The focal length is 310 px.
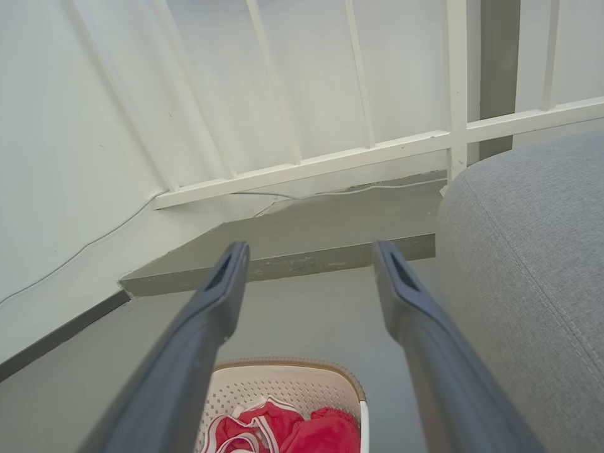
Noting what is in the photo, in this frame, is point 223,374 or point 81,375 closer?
point 223,374

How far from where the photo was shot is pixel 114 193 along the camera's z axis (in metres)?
0.830

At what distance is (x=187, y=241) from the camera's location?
0.999 metres

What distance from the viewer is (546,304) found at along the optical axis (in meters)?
0.234

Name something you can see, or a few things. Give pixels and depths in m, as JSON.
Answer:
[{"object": "laundry basket", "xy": [280, 383], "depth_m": 0.473}]

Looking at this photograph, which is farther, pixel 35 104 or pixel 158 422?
pixel 35 104

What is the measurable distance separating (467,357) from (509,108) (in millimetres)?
996

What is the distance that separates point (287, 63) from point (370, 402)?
2.628 ft

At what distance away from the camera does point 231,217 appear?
105.4 cm

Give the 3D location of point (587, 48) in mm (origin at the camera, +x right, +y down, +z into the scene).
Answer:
(608, -380, 622)

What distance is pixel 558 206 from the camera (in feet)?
0.939

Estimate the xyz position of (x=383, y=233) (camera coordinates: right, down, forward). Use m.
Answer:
(0.201, 0.016, 0.753)

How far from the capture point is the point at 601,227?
246mm

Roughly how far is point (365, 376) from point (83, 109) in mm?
875

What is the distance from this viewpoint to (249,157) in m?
1.020

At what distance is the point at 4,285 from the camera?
73.6cm

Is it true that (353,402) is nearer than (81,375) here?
Yes

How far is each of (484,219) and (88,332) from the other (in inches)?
39.87
